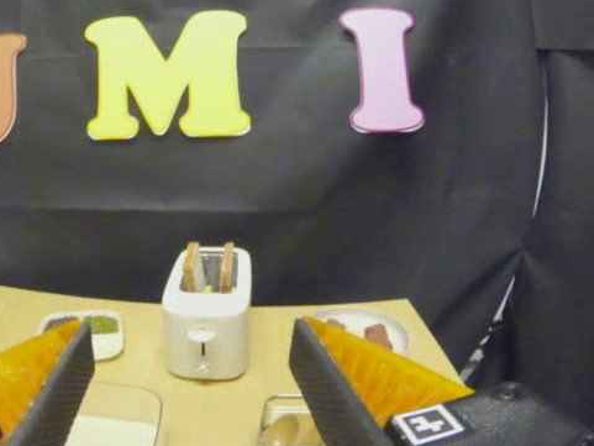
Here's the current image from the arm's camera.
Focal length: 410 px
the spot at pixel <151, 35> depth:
72.2 centimetres
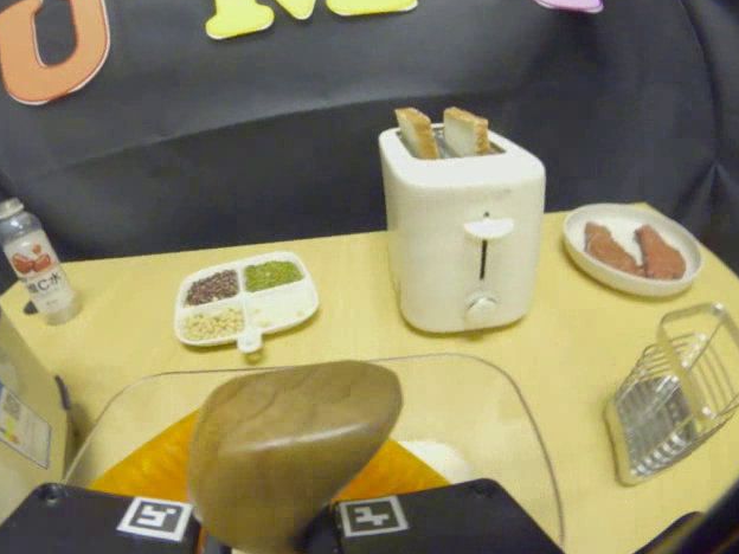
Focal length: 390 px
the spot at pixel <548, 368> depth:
30.2 centimetres
